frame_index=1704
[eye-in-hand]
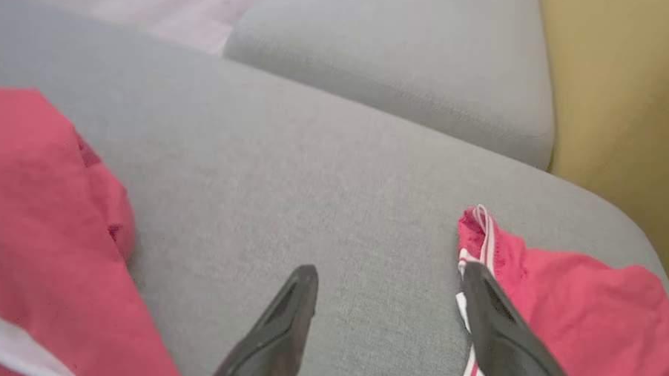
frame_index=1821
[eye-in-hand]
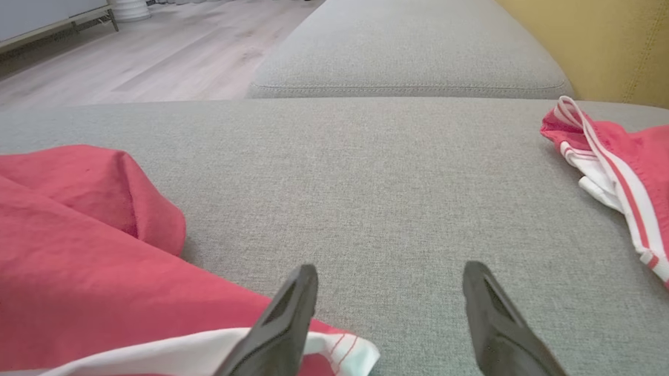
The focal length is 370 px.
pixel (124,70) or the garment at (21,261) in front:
the garment at (21,261)
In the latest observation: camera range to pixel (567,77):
606 millimetres
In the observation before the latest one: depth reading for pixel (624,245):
366 millimetres
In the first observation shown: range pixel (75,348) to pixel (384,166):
274 millimetres
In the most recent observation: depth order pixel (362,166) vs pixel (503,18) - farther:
pixel (503,18)
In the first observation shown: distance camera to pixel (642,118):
441 millimetres
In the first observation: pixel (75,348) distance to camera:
192 millimetres
